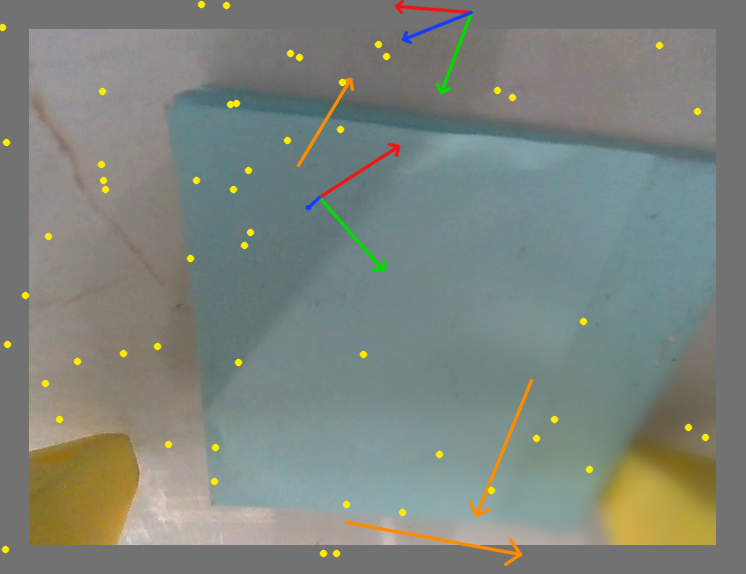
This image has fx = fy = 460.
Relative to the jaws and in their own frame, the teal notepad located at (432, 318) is 1.0 centimetres right, 3.7 centimetres up and 0.7 centimetres back.
